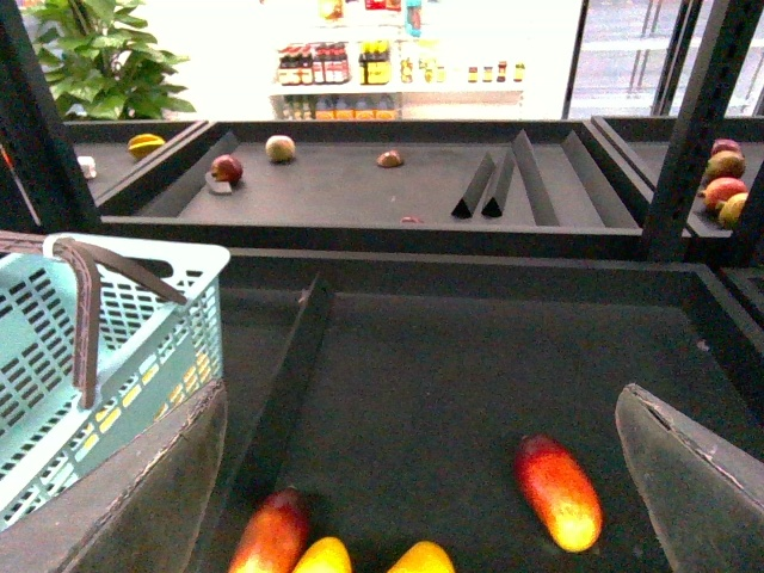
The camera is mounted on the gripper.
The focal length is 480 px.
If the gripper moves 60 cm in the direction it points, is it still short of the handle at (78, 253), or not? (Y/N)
N
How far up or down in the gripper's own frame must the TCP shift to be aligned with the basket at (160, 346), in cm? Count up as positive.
-21.5
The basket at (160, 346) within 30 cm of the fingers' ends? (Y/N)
N
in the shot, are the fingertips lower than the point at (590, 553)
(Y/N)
N
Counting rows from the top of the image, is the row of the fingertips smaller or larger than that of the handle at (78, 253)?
larger
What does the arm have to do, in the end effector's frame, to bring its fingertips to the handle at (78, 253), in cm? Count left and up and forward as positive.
[+24.7, -8.9, +25.8]
